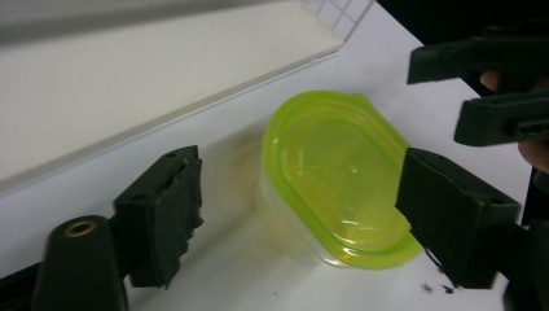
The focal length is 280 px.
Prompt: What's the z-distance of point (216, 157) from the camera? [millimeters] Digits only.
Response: 193

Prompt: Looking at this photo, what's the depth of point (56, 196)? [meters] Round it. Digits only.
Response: 0.14

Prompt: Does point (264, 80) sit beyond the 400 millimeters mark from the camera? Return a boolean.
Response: False

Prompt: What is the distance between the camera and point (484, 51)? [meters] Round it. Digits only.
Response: 0.18

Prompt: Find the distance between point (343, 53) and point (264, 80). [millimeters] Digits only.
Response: 134

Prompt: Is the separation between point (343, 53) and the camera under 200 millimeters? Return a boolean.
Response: False

